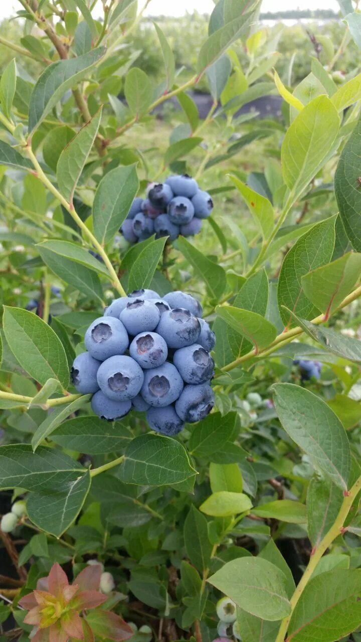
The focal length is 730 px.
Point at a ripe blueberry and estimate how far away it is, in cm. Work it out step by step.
Position in the image: (120, 378)
Edge pixels: (99, 369), (141, 385)
Size in the image = sqrt((141 - 99)^2 + (385 - 369)^2) = 45 px
Actual size: about 1.7 cm
Depth = focal length * actual size / size in the image = 730 * 1.7 / 45 = 27.6 cm
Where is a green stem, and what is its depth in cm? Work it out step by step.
Position in the image: (77, 220)
Edge pixels: (26, 146), (125, 295)
Size in the image = sqrt((125 - 26)^2 + (295 - 146)^2) = 179 px
Actual size: about 7.8 cm
Depth = focal length * actual size / size in the image = 730 * 7.8 / 179 = 31.8 cm
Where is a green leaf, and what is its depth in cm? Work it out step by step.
Position in the image: (315, 429)
Edge pixels: (280, 383), (347, 487)
Size in the image = sqrt((347 - 280)^2 + (487 - 383)^2) = 124 px
Actual size: about 4.6 cm
Depth = focal length * actual size / size in the image = 730 * 4.6 / 124 = 27.1 cm
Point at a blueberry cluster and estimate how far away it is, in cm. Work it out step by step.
Position in the image: (148, 360)
Edge pixels: (77, 355), (212, 370)
Size in the image = sqrt((212 - 77)^2 + (370 - 355)^2) = 136 px
Actual size: about 5.1 cm
Depth = focal length * actual size / size in the image = 730 * 5.1 / 136 = 27.4 cm
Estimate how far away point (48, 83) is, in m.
0.313
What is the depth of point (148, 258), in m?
0.311
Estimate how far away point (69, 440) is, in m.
0.304
